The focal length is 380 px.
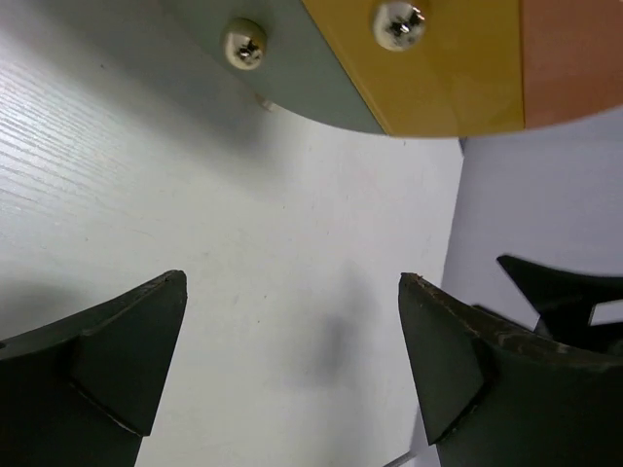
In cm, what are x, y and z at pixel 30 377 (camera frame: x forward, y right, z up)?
(6.7, -4.8, -2.5)

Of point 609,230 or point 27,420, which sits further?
point 609,230

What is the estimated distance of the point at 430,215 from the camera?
0.712 metres

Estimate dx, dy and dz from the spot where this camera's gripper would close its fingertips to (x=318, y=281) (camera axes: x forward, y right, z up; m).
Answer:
(0.241, 0.020, -0.029)

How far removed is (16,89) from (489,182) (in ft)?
3.090

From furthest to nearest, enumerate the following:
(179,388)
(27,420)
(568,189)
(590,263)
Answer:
1. (568,189)
2. (590,263)
3. (179,388)
4. (27,420)

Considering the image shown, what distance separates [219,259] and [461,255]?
74.8 cm

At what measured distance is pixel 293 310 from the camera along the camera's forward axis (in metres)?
0.357

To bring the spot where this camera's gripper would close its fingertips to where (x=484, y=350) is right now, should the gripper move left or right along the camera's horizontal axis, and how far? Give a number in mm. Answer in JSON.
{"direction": "right", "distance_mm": 42}

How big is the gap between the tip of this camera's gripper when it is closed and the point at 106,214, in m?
0.114

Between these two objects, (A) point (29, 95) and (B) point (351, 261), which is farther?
(B) point (351, 261)

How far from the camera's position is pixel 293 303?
356 millimetres

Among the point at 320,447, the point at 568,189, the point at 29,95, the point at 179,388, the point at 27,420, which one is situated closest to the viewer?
the point at 27,420

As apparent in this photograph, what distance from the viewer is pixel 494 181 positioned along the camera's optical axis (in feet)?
2.970

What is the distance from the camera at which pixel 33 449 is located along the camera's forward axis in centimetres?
7.1

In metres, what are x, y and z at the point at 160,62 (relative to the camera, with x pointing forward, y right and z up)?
(0.215, -0.082, 0.099)

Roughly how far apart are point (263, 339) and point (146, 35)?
0.769 feet

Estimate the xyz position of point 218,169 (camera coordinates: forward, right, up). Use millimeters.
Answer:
(261, -59, 46)

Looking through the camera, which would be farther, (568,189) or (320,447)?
(568,189)

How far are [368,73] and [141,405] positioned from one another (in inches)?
6.76

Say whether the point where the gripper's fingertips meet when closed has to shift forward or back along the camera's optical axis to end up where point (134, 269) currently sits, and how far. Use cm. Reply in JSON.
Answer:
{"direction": "forward", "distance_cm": 6.7}

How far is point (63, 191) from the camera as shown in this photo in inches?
7.11

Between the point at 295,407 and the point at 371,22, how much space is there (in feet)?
1.130

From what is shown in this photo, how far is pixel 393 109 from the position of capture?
0.216 meters

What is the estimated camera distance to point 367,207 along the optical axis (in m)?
0.469

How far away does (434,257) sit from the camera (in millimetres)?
764

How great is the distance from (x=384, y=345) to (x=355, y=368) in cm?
10.1
